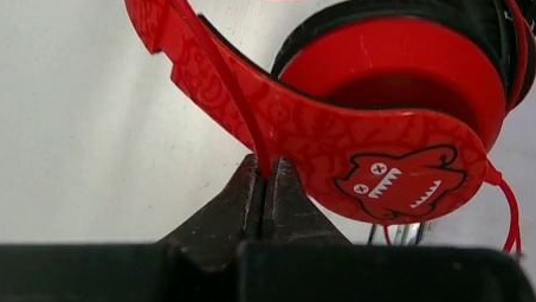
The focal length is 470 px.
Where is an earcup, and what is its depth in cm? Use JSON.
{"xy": [385, 51], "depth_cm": 14.6}
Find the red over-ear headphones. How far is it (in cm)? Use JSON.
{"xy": [387, 96], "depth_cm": 14.8}
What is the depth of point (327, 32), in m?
0.155
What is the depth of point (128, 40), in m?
0.449
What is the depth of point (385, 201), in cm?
16.3
